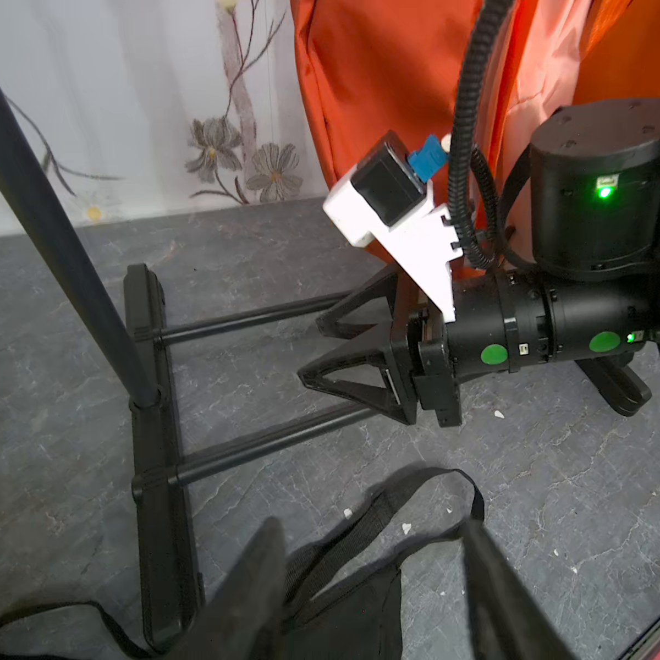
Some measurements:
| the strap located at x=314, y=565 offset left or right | 5 centimeters left |
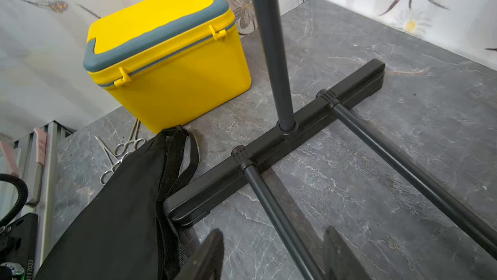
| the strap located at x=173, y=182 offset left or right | 15 centimeters left |
